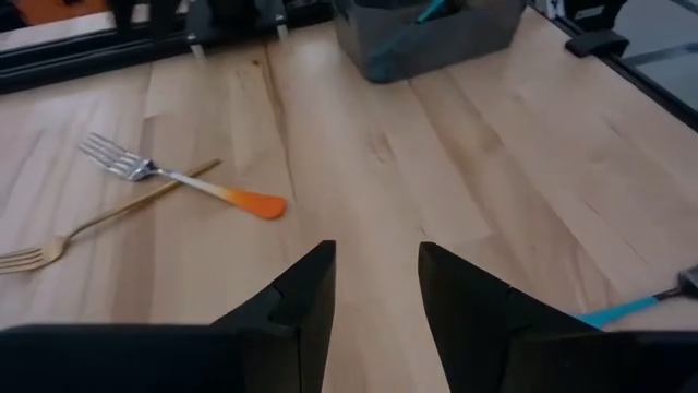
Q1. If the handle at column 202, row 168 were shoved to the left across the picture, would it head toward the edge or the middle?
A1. the edge

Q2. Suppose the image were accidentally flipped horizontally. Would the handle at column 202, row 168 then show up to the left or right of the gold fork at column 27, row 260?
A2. left

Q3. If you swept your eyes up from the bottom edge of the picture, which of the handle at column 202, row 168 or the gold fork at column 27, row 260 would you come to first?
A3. the gold fork

